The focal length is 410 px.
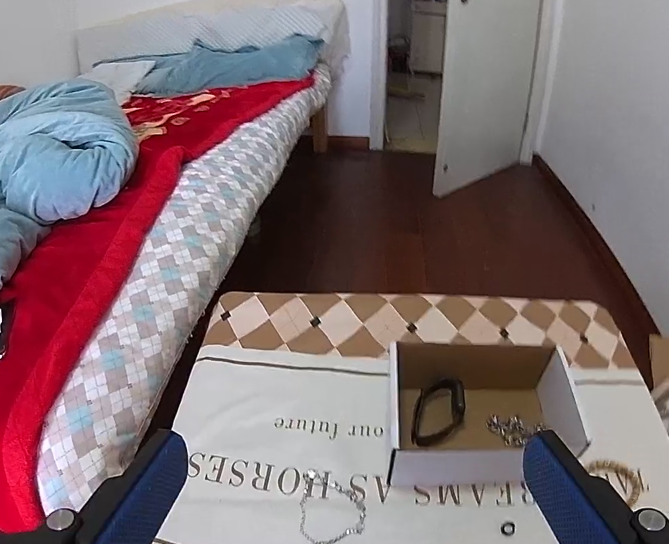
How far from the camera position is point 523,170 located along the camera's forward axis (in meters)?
2.117

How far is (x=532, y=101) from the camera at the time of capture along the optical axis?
6.394ft

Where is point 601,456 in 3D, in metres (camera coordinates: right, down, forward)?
(0.290, 0.193, 0.342)

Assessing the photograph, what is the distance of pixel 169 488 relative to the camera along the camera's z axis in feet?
0.294

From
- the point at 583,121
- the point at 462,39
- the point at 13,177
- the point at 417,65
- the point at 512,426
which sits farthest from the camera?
the point at 417,65

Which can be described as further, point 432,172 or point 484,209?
point 432,172

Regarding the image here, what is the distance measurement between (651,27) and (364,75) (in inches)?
57.47

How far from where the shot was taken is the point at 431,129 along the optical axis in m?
2.623

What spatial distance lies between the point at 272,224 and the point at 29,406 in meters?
1.333

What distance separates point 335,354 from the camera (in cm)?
47.8

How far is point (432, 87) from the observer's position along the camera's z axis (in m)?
3.763

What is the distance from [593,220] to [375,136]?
49.63 inches

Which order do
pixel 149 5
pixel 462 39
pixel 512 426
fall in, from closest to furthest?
pixel 512 426, pixel 462 39, pixel 149 5

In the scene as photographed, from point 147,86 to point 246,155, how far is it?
4.005ft

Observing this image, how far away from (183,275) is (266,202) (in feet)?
3.987

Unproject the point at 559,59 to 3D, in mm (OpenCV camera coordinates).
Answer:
(1157, -1157, 1722)

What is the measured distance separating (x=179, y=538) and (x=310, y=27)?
2.075 metres

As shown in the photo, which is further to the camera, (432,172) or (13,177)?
(432,172)

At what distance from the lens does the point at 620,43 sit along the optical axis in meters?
1.123

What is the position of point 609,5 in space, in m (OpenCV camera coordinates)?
(1.096, -1.146, 1.134)

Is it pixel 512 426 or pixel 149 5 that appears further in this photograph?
pixel 149 5

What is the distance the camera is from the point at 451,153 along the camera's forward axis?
1.706 meters

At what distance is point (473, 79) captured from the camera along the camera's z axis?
1.555 metres
